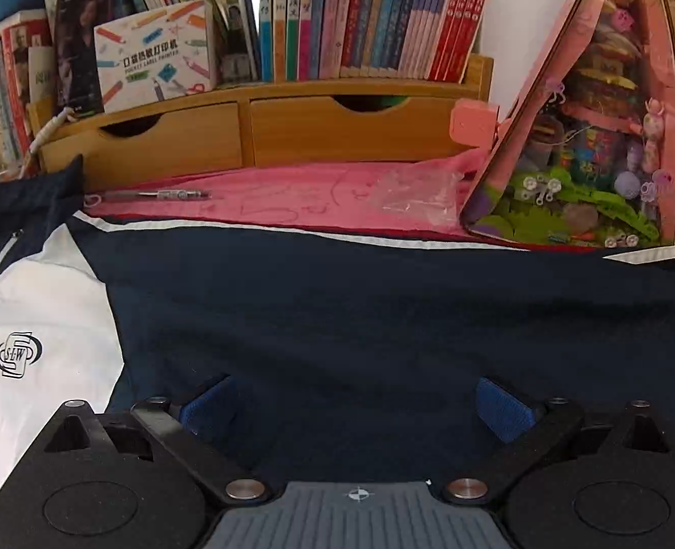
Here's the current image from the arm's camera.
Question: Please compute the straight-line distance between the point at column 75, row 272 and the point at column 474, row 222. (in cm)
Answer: About 27.5 cm.

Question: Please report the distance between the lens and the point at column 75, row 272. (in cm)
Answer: About 20.3 cm.

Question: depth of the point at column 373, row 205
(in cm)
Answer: About 29.9 cm.

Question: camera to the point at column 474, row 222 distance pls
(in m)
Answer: About 0.261 m.

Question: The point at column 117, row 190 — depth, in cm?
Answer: About 33.8 cm.

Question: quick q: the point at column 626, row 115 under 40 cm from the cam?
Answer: Yes.

